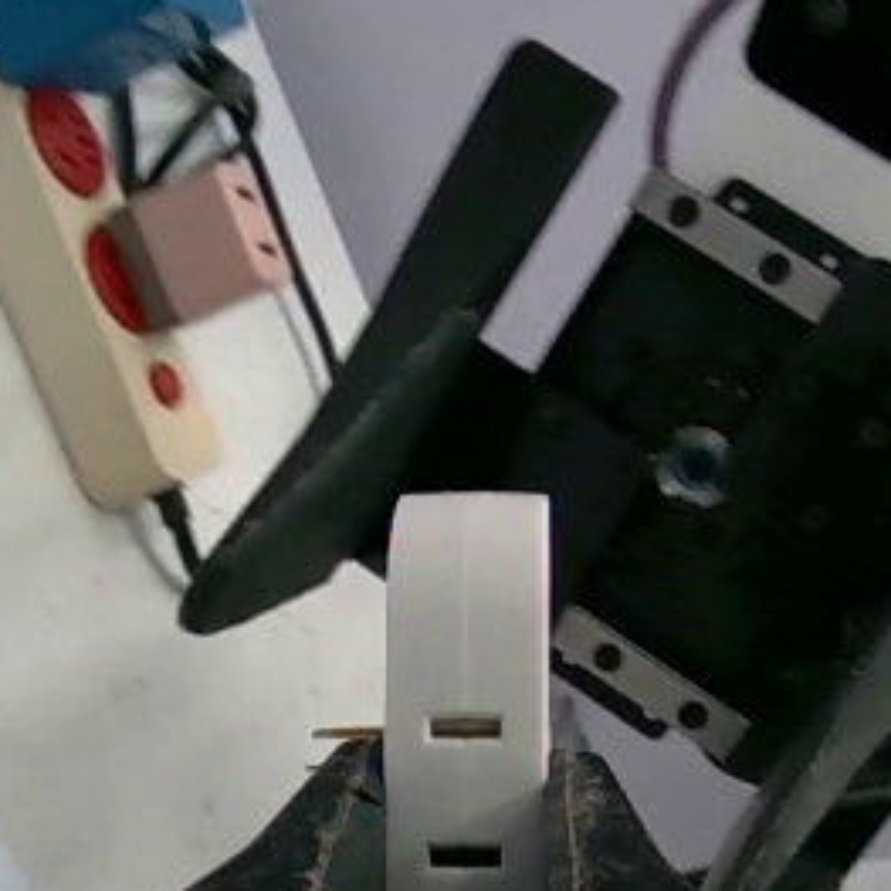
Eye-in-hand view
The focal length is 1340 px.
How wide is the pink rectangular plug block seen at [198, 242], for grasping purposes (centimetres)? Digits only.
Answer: 4.7
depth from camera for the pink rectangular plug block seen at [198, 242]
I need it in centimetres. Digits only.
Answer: 41.3
